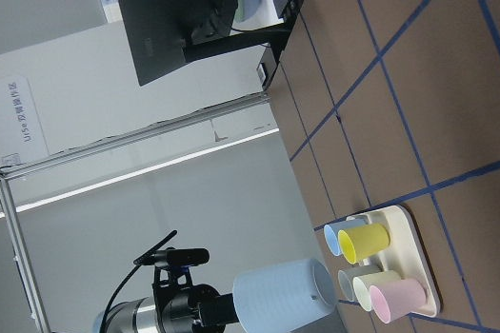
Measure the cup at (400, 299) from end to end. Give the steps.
Real span ≈ 10.2 cm
Edges: (372, 306), (425, 293)
Span in the image = √((425 - 372)² + (306 - 293)²) = 55 px
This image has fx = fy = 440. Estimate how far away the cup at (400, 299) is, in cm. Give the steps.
Distance from the camera = focal length × real span / span in the image = 440 × 10.2 / 55 = 81.6 cm
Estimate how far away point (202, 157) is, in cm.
260.1
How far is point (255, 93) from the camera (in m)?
1.486
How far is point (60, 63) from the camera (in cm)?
265.8
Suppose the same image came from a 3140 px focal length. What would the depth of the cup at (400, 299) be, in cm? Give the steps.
Distance from the camera = focal length × real span / span in the image = 3140 × 10.2 / 55 = 582.3 cm
